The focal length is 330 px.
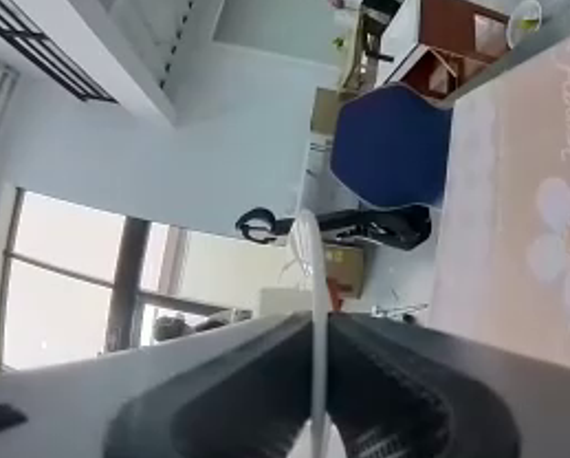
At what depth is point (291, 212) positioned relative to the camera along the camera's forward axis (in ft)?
12.488

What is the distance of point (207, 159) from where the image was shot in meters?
3.748

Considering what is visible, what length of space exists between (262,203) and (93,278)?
225.4cm

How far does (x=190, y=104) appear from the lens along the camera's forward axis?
371.0cm

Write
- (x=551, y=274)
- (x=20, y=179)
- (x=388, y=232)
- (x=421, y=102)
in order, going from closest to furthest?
1. (x=551, y=274)
2. (x=421, y=102)
3. (x=388, y=232)
4. (x=20, y=179)

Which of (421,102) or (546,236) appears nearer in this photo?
(546,236)

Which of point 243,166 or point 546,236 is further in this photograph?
point 243,166

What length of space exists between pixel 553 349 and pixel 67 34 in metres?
2.630

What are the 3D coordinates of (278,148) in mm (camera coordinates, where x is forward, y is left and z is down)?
(3778, 87, -915)

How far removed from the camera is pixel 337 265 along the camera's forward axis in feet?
10.224

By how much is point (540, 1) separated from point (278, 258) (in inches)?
141.51

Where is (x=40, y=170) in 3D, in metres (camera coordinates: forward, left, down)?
(3.619, 2.974, -0.555)

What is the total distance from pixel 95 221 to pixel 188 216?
1.215 metres

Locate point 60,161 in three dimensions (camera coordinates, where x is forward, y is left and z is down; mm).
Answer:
(3632, 2707, -673)

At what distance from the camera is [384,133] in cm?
107.9

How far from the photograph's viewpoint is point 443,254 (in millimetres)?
605

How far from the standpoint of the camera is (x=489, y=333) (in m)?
0.448

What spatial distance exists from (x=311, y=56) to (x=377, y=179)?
3351 mm

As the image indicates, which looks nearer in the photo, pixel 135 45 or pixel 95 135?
pixel 135 45

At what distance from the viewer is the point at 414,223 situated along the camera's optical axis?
126.8 centimetres

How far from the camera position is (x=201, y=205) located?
3782 mm

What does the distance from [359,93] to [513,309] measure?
3741 millimetres

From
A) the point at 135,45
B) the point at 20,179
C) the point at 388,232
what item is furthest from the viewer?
the point at 20,179
